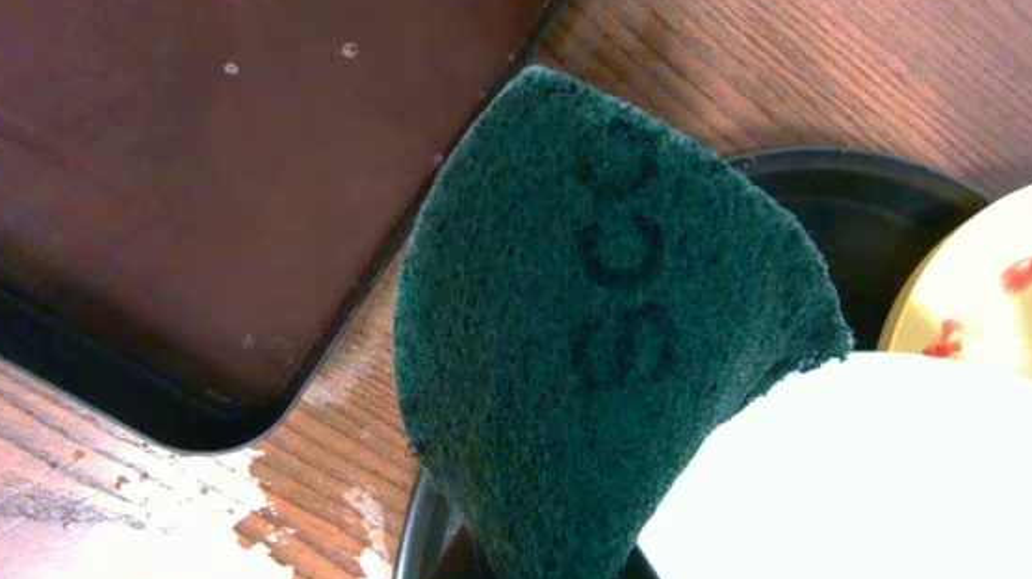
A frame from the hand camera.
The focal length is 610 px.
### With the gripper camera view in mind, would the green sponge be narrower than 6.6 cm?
yes

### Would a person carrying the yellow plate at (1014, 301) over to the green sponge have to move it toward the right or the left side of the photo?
left

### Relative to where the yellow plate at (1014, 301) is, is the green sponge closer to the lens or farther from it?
closer

